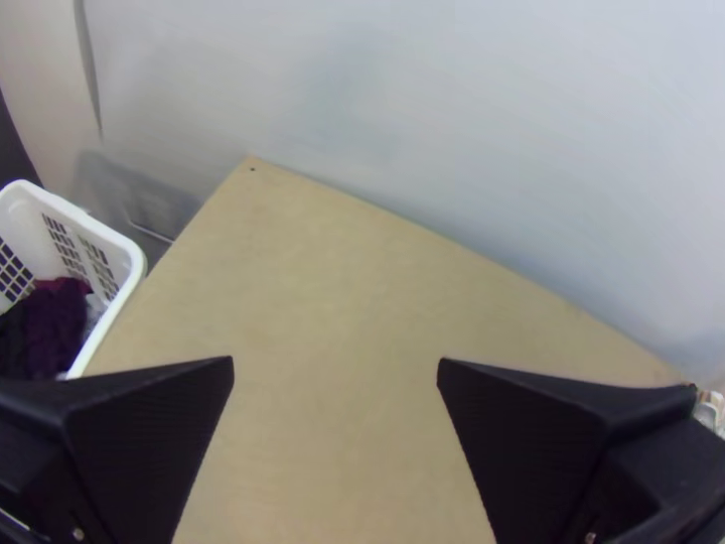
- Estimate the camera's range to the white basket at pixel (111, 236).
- 38.0 centimetres or so.
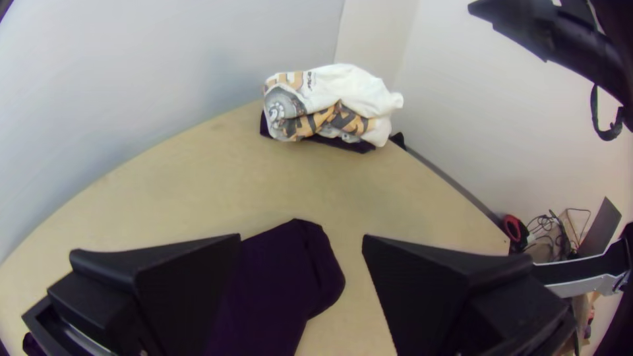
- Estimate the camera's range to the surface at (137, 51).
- 31.0 centimetres or so.
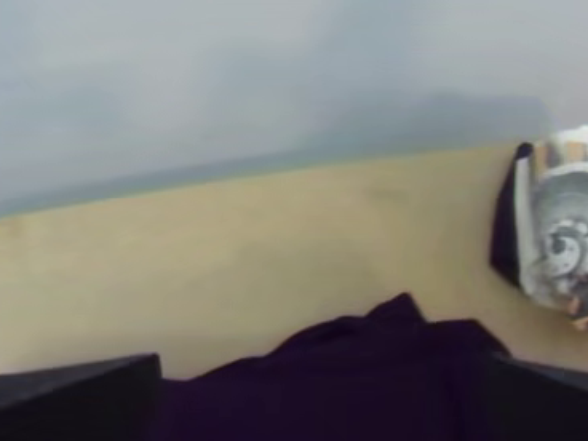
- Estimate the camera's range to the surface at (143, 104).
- 40.6 centimetres or so.
